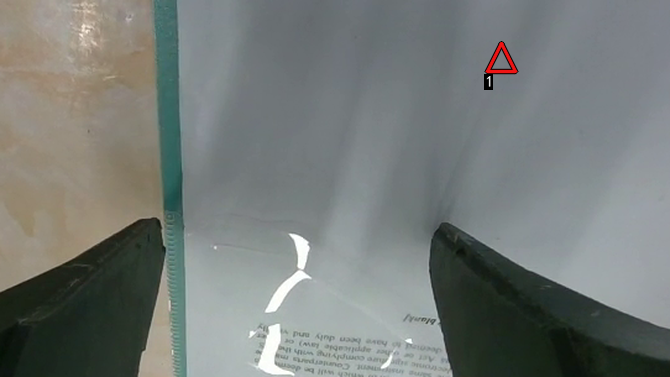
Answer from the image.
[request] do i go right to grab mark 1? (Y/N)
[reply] Y
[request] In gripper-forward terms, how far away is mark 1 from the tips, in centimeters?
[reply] 1.4
